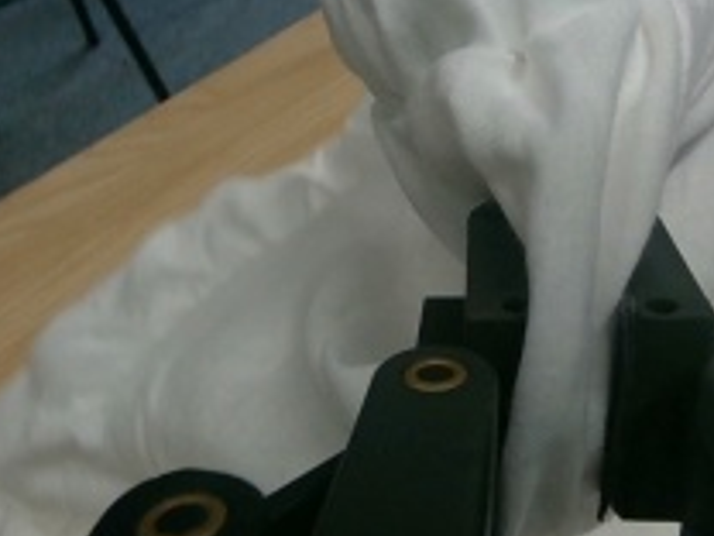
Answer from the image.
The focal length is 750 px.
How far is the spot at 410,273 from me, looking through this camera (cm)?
30.9 cm
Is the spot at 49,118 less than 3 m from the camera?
Yes
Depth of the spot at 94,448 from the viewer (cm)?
28.8 cm
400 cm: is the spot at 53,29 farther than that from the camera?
No
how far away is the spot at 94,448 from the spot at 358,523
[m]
0.253 m
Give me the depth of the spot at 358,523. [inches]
2.2 in
